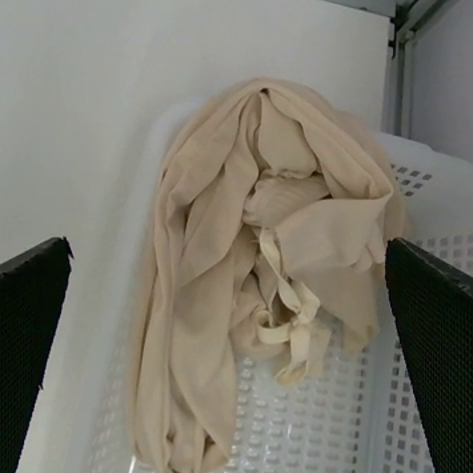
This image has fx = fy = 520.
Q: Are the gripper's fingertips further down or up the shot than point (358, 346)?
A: In the shot, the gripper's fingertips appear further up.
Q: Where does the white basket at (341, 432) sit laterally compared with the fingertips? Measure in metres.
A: 0.088 m right or so.
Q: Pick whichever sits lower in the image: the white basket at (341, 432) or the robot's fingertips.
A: The white basket at (341, 432) is lower in the image.
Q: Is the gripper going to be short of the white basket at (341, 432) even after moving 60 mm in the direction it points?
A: no
